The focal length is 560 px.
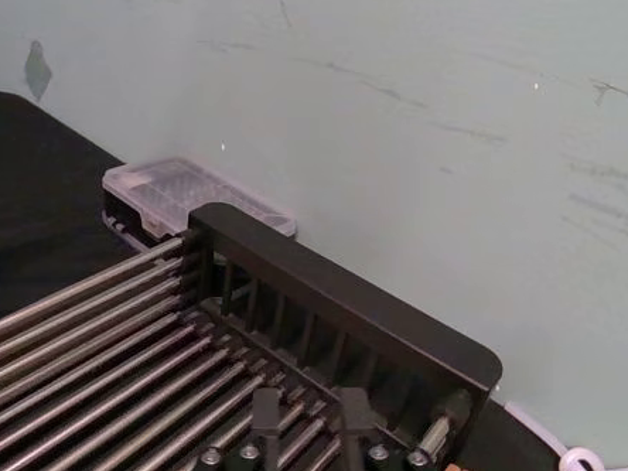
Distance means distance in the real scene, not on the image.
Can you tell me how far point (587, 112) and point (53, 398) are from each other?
33.5cm

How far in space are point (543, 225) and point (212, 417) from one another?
0.222 meters

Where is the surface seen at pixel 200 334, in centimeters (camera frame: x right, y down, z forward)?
(-7.8, 6.8, 37.9)

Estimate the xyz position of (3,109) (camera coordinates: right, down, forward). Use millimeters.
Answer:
(-393, -160, 686)

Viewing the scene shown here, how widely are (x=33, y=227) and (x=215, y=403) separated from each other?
258 millimetres

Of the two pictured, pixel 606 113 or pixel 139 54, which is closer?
pixel 606 113

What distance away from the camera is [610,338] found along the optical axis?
32.4 cm

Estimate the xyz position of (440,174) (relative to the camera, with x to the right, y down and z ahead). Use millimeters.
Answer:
(81, -39, 362)

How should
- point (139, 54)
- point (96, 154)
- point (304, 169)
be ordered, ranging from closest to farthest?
point (304, 169), point (139, 54), point (96, 154)

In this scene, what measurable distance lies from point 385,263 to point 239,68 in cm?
19.8

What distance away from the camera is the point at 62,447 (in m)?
0.295

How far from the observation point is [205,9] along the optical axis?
1.507ft

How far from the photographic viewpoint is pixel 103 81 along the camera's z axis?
23.42 inches

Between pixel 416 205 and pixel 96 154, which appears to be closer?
pixel 416 205

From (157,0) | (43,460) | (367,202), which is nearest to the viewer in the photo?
(43,460)

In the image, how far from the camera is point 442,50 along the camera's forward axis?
0.336 m

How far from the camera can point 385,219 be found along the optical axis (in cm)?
40.3

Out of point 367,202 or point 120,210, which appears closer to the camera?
point 367,202

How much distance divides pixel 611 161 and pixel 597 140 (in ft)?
0.043

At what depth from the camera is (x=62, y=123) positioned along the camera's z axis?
0.682 m

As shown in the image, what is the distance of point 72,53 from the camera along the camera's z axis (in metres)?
0.619

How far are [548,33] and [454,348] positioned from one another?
17.2cm

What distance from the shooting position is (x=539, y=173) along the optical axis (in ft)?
1.051
